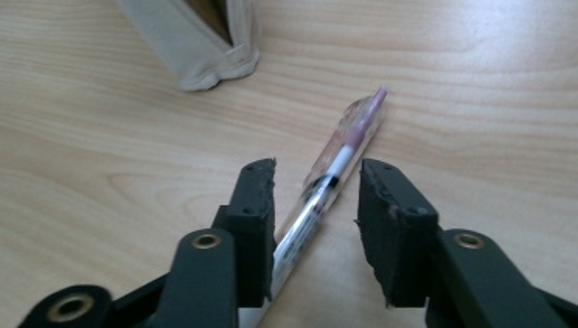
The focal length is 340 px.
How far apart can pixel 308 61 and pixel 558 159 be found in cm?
12.1

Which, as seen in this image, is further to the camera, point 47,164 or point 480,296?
point 47,164

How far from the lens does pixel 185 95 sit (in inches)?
7.31

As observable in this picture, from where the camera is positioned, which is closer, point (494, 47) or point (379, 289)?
point (379, 289)

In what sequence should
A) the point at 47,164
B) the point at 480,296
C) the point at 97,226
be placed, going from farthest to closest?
the point at 47,164
the point at 97,226
the point at 480,296

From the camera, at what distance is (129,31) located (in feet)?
0.770

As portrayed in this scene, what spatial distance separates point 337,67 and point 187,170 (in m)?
0.092

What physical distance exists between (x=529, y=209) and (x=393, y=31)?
11.4cm

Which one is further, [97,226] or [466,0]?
[466,0]

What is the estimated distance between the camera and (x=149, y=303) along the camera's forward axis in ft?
0.213

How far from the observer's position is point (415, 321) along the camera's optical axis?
105 millimetres

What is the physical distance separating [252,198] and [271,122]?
9.0 cm

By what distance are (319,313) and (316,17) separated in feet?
0.546

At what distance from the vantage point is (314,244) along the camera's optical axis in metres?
0.126

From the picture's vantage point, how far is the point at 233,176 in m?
0.150

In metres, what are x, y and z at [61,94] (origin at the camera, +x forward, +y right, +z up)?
(0.208, -0.141, 0.043)

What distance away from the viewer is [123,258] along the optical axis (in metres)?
0.136

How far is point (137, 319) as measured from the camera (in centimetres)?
6.3

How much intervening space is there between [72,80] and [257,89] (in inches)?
5.01

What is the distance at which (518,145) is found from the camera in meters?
0.134

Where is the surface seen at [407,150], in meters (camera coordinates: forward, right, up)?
(0.141, 0.050, 0.006)

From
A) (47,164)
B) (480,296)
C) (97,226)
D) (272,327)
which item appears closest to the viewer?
(480,296)

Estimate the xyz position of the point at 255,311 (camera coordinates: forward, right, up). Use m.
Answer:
(0.111, -0.011, -0.049)
